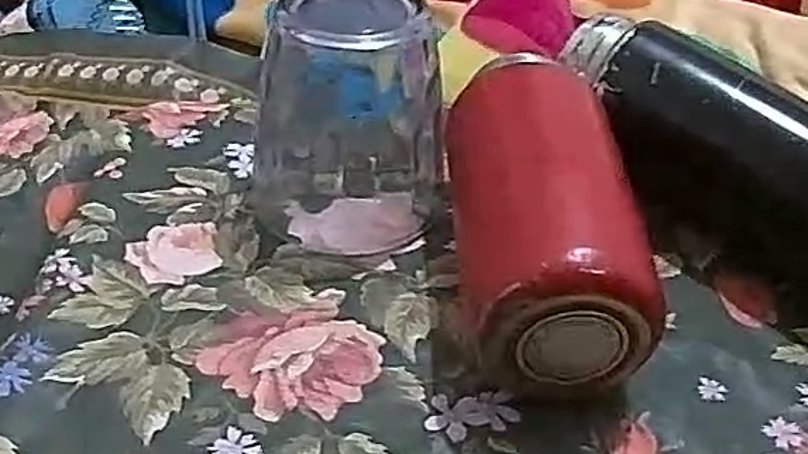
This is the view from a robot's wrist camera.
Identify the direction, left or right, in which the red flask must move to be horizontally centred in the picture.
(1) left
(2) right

1

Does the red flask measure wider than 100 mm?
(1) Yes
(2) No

2

